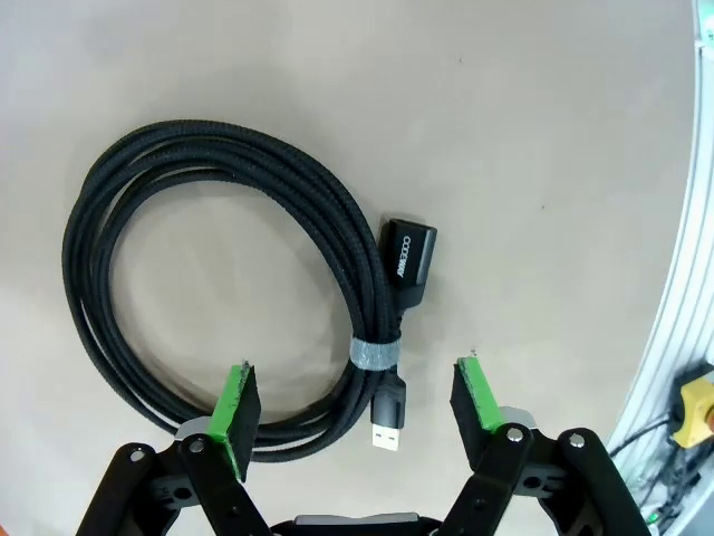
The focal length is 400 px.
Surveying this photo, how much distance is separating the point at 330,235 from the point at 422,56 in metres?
0.073

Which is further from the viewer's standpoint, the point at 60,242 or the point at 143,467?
the point at 60,242

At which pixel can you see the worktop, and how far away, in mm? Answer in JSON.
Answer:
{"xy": [536, 112], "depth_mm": 137}

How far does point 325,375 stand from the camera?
0.179 metres

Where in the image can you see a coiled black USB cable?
(223, 151)

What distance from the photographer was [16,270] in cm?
15.8

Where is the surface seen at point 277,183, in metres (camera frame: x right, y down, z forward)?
(-0.026, -0.030, 0.130)

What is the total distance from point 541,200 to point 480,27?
0.237 feet

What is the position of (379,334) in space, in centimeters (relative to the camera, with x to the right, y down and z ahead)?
(0.9, 2.2, 14.6)

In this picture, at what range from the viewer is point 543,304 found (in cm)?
16.9

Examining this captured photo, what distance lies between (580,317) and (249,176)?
0.158 meters

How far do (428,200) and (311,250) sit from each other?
0.161 ft

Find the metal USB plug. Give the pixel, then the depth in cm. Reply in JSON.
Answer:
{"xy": [387, 419], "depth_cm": 16.0}

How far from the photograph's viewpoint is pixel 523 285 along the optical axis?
0.165 meters

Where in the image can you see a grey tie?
[374, 352]

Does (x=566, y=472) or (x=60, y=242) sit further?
(x=60, y=242)

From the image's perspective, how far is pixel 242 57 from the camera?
12.9cm

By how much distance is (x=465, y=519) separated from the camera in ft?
0.232

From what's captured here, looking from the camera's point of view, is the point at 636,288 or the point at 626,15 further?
the point at 636,288

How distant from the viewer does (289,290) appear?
0.536 feet

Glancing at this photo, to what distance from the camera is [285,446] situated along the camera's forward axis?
19.3cm
